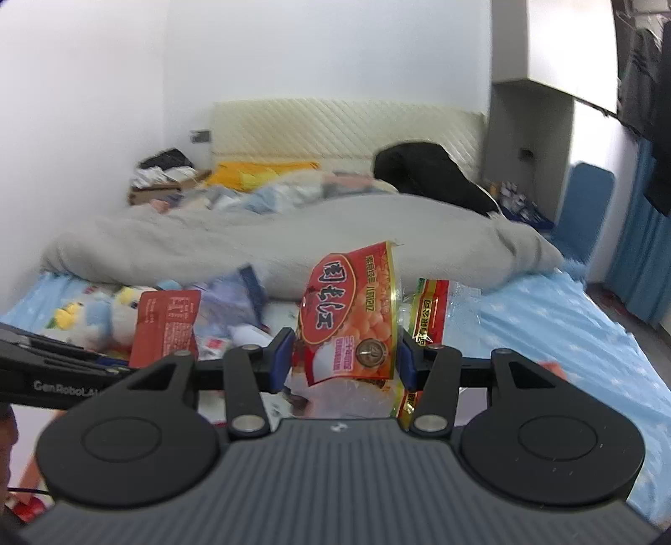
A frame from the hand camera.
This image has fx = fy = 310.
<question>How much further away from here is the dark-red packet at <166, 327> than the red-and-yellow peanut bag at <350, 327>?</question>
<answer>The gap is 3.3 in.</answer>
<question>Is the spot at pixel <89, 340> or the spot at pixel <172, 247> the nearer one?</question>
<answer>That would be the spot at pixel <89, 340>.</answer>
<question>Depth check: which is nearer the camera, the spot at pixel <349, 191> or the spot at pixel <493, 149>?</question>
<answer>The spot at pixel <349, 191> is closer to the camera.</answer>
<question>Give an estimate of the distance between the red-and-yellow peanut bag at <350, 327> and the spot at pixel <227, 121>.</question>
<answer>Estimated: 83.3 in.</answer>
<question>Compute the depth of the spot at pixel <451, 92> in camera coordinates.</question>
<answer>69.3 in.</answer>
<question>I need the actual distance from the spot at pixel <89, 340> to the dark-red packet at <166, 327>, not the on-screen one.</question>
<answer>About 16.4 in.</answer>
